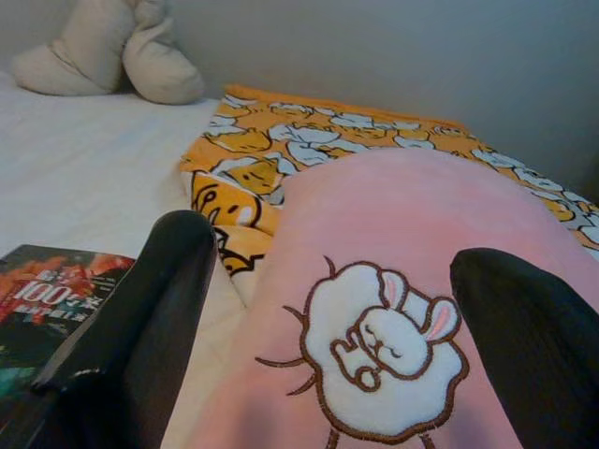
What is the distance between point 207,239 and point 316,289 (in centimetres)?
9.9

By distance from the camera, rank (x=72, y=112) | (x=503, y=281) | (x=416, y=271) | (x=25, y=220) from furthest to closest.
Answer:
(x=72, y=112)
(x=25, y=220)
(x=416, y=271)
(x=503, y=281)

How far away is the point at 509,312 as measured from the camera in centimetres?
8.0

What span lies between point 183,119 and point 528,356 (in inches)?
37.04

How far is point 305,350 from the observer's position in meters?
0.161

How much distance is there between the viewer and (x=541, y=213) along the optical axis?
24.9cm

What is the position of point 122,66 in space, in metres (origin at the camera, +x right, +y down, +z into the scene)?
(-0.489, -0.432, 1.029)

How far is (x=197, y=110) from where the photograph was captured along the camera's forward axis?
99.8 cm

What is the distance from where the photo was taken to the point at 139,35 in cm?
98.2

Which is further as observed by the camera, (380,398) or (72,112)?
(72,112)

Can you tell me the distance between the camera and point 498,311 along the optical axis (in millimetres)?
84

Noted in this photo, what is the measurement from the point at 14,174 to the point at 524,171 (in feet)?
3.294

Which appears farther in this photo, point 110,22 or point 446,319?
point 110,22

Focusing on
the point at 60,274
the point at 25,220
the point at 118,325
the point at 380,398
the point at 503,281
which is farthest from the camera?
the point at 25,220

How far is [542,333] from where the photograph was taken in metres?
0.070

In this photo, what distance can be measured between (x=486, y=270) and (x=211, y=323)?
29.5cm

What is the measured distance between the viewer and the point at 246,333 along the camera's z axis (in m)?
0.172

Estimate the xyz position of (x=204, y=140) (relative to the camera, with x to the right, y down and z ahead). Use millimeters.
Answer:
(-195, -169, 757)

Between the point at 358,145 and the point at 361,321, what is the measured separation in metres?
0.771

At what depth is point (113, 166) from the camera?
62.8 cm

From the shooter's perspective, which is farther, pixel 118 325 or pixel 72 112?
pixel 72 112

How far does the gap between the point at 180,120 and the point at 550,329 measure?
93.3 cm

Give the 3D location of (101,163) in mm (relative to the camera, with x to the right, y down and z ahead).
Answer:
(-337, -106, 638)
